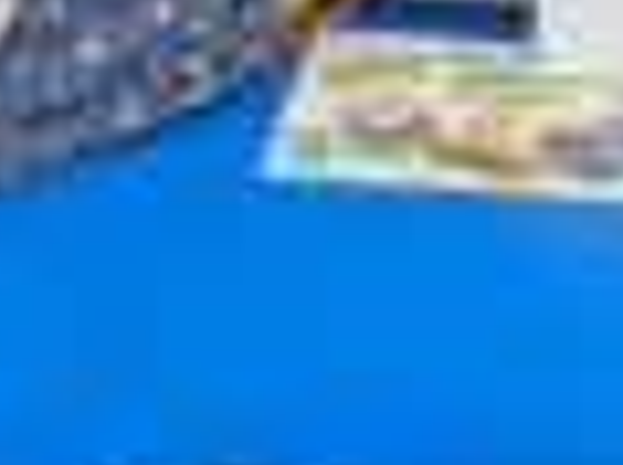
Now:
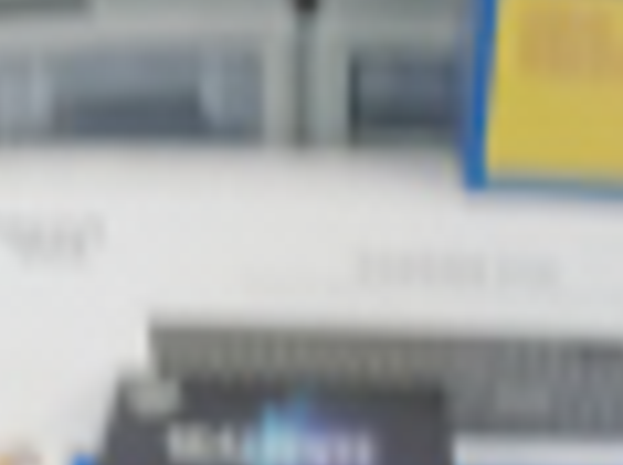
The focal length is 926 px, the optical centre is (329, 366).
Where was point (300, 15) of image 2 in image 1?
out of view
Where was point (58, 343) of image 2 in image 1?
out of view
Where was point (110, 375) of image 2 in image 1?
out of view
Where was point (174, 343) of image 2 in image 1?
out of view
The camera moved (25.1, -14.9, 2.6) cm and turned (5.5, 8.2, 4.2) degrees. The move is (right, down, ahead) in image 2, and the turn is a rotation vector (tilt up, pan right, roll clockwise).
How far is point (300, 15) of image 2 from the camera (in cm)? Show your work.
In image 1: out of view, so can't triangulate
Depth by eye ≈ 37.8 cm
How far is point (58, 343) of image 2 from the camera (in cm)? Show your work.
In image 1: out of view, so can't triangulate
Depth by eye ≈ 40.4 cm
